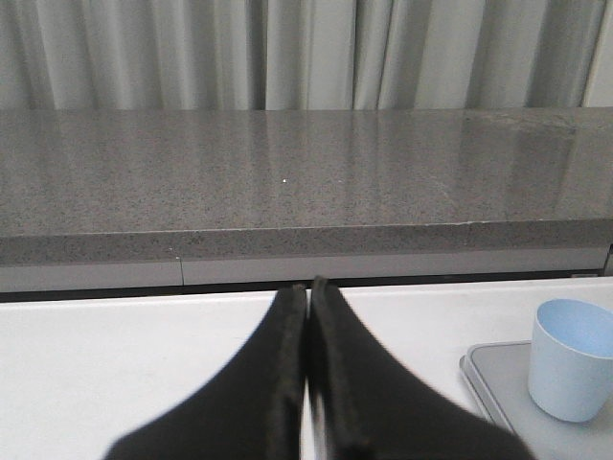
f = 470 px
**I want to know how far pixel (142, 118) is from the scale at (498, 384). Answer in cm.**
90.1 centimeters

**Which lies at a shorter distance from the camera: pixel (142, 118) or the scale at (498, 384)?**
the scale at (498, 384)

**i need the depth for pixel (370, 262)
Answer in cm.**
62.4 centimeters

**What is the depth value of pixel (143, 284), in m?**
0.615 meters

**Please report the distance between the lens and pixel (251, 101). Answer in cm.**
114.3 centimeters

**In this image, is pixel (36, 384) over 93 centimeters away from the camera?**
no

